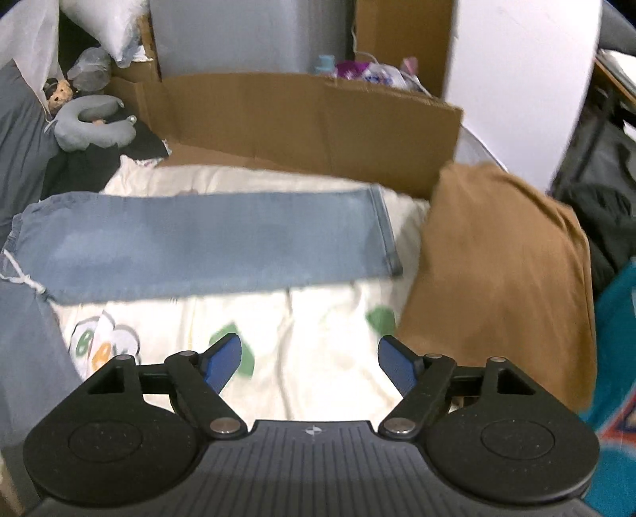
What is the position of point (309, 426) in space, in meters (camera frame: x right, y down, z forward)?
(-0.001, 0.033, 0.056)

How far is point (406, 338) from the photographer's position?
1.018 feet

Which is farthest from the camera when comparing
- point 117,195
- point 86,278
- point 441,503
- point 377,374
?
point 117,195

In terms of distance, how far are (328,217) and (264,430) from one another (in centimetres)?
42.3

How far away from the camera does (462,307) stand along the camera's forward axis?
28.2 cm

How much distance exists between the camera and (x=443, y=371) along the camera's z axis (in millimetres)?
78

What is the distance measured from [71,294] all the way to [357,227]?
0.514 meters

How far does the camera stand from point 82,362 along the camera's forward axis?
30.7 cm

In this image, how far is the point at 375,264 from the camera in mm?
399

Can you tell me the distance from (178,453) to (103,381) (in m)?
0.045

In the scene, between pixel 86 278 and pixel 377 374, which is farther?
pixel 86 278

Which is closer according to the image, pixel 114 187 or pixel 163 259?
pixel 163 259

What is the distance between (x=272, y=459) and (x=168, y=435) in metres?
0.022

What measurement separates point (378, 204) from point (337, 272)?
157 mm

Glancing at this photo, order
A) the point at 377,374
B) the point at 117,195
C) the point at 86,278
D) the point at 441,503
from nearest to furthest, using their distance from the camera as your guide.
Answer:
the point at 441,503 < the point at 377,374 < the point at 86,278 < the point at 117,195

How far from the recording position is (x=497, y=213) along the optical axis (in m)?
0.302

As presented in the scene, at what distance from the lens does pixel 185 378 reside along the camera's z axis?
2.89 inches

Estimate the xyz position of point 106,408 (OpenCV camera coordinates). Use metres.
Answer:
(-0.050, 0.033, 0.051)

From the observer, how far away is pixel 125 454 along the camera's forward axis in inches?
1.53

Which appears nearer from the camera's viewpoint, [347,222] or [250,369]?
[250,369]

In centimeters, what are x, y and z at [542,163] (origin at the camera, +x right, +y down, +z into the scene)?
(38.2, -18.0, 34.2)

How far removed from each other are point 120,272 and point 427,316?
459mm

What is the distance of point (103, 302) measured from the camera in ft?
1.235
